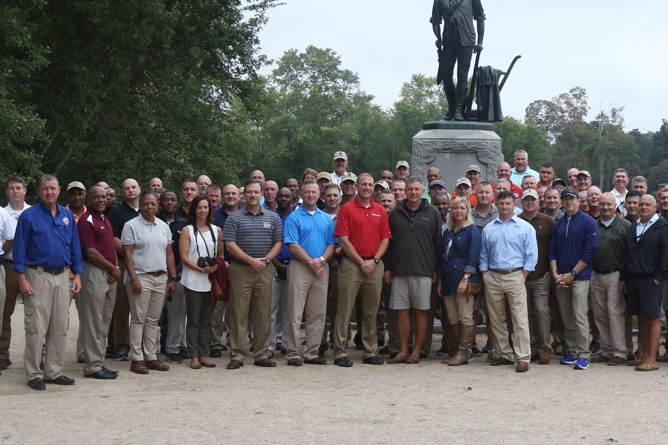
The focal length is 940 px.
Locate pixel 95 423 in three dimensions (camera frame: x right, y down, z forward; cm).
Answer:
(-181, 153, 728)

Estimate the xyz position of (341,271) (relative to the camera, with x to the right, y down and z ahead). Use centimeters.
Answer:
(9, 54, 1024)

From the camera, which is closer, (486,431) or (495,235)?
(486,431)

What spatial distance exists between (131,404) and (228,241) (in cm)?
249

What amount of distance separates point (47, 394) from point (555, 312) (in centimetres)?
558

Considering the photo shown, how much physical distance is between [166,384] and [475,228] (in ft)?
12.0

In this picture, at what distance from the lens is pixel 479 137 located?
1385 cm

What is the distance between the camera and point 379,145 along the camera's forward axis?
212ft

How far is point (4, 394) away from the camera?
8.50 m

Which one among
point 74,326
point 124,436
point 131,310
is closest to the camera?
point 124,436

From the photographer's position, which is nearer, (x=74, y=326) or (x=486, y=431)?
(x=486, y=431)

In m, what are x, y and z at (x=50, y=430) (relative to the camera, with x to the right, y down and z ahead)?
(-2.07, 1.53, 7.05)

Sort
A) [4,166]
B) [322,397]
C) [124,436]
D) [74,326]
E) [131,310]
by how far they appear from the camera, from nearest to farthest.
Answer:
[124,436] < [322,397] < [131,310] < [74,326] < [4,166]

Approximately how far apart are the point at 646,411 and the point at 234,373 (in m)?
4.15

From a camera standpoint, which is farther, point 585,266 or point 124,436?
point 585,266

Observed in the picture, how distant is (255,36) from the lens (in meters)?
26.3

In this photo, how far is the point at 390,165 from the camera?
2475 inches

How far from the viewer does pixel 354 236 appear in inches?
400

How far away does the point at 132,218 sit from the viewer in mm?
10162

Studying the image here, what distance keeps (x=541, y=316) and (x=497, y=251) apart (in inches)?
40.2

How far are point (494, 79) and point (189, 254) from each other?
21.0ft

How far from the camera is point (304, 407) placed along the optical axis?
7769mm

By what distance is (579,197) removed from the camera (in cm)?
1061
